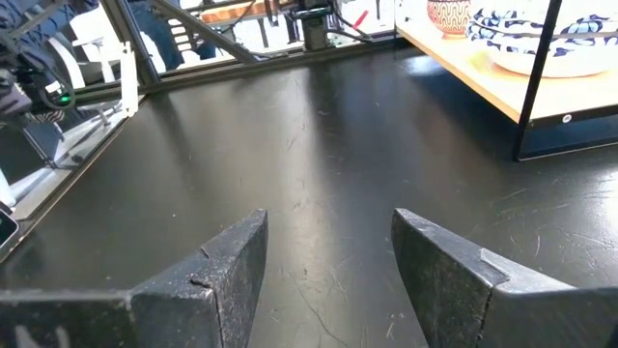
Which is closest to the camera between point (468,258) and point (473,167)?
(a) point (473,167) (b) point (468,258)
(b)

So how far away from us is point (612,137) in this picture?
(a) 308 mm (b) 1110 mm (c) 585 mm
(a)

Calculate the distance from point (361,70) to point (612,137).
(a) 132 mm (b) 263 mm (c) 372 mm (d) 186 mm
(c)

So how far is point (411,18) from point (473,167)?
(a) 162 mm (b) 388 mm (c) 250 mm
(b)

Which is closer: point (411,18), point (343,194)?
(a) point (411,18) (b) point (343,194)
(b)

